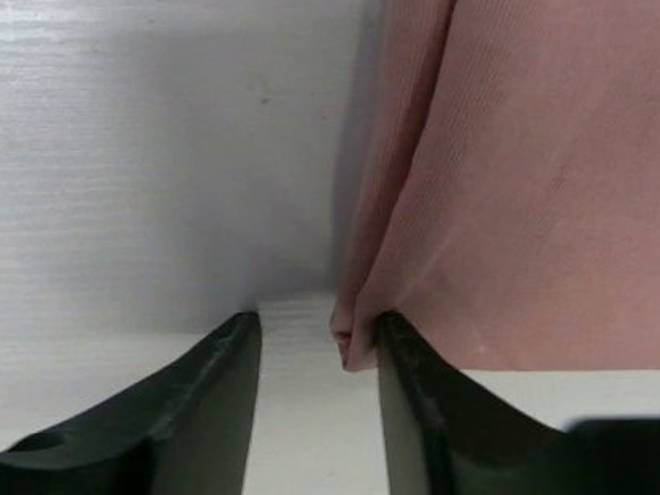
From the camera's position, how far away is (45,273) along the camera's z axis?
0.130 m

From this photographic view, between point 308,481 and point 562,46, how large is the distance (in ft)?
0.501

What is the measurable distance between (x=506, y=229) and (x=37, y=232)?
0.327 ft

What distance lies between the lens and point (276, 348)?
15.6 cm

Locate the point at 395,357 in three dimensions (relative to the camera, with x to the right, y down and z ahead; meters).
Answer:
(0.012, 0.020, 0.110)

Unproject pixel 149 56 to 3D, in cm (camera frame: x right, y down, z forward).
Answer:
(-3.0, -3.2, 10.3)

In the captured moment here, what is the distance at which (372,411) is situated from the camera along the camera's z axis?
180 millimetres

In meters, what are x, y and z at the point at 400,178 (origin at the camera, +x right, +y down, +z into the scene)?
(0.015, -0.014, 0.128)

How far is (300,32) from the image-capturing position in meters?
0.104

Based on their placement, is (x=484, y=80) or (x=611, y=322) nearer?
(x=484, y=80)

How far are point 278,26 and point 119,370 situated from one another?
94 millimetres

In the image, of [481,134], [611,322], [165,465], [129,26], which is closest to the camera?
[165,465]

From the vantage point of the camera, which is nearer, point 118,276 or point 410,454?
point 410,454

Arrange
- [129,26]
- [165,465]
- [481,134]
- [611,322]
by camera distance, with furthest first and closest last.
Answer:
[611,322]
[481,134]
[129,26]
[165,465]

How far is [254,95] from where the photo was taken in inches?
4.35

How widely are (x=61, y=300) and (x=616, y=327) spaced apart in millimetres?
142

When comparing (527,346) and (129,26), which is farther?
(527,346)

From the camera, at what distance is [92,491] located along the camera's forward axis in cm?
5.1

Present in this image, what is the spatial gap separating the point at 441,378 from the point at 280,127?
54 mm

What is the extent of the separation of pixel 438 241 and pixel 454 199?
0.012m

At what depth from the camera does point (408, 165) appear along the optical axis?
12.6 centimetres

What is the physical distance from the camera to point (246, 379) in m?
0.130

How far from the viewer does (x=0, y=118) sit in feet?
0.349
